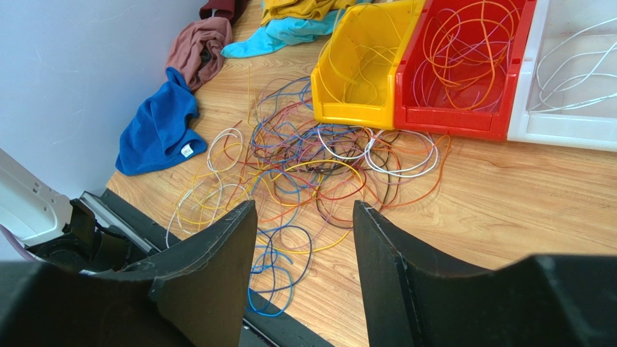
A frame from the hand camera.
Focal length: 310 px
**Question:** you're the gripper. is the yellow bin at (354,71) less than 900 mm from your fingertips? Answer yes or no.
**Answer:** yes

**Question:** Along the gripper's pointing direction, how far is the fingertip plane from the white bin at (581,126)? I need it in millimetres.
**Answer:** 126 mm

**Question:** To center the gripper on the white bin at (581,126), go left or right?
**Answer:** right

